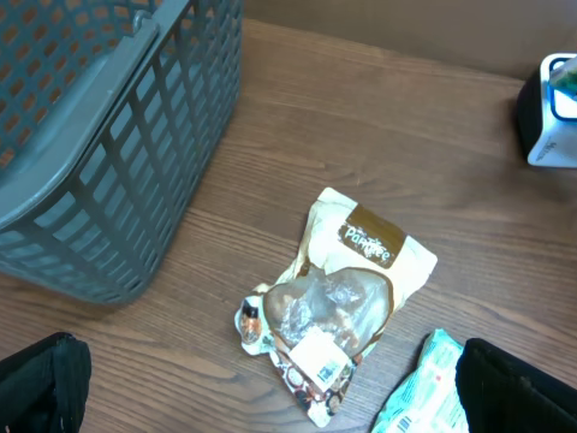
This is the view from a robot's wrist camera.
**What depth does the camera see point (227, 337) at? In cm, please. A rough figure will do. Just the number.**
41

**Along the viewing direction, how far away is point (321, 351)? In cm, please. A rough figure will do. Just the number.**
38

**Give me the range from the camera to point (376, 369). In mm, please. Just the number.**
405

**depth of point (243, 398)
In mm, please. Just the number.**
387

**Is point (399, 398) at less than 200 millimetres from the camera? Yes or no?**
No.

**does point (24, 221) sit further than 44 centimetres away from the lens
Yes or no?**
No.

